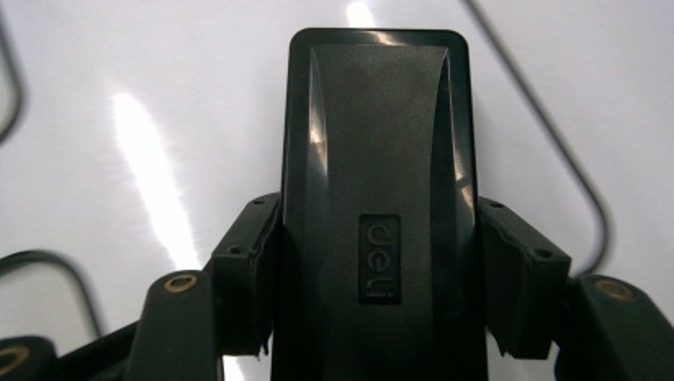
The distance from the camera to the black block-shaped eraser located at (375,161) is 8.2 cm.
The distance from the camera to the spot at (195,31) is 13.0 cm.
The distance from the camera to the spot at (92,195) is 11.8 cm.
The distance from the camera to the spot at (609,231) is 11.8 cm.
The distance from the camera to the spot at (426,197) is 8.0 cm.
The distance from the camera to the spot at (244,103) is 12.4 cm.
